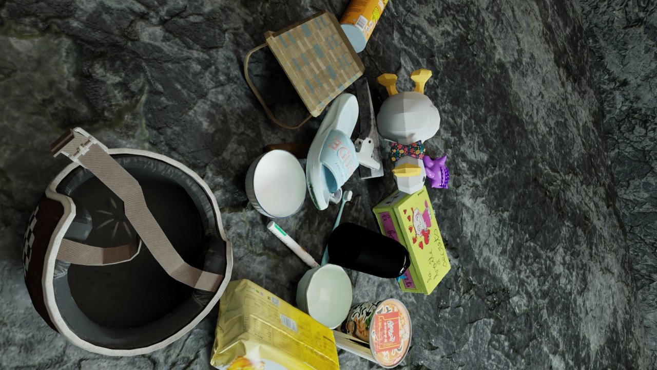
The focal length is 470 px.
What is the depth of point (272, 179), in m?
0.788
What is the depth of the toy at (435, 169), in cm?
119.8
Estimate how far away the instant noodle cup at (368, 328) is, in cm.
90.7
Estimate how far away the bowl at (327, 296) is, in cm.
87.4
